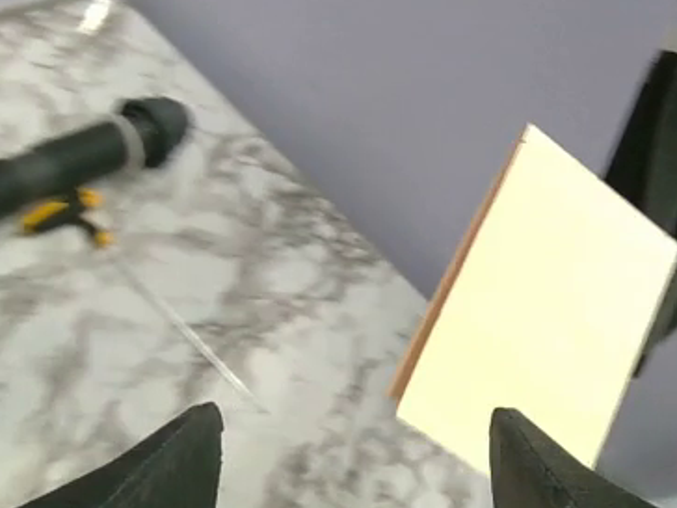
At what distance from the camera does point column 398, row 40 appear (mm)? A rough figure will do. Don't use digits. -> Eight hundred sixteen millimetres
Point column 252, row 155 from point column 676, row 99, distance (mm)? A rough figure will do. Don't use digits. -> Six hundred twenty-seven millimetres
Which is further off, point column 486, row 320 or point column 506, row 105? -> Point column 506, row 105
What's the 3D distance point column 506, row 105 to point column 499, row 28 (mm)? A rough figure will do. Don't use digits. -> Seventy-eight millimetres
